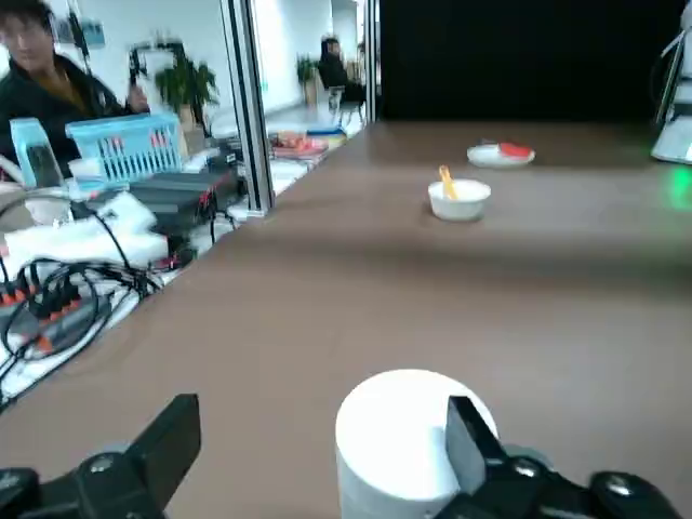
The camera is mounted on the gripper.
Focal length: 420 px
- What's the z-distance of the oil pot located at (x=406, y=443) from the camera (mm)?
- approximately 148 mm
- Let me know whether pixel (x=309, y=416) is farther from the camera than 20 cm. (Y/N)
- Y
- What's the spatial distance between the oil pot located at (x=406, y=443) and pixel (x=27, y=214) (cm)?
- approximately 95.7 cm
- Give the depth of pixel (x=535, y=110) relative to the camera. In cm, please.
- approximately 171.4 cm
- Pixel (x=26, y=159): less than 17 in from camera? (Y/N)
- N
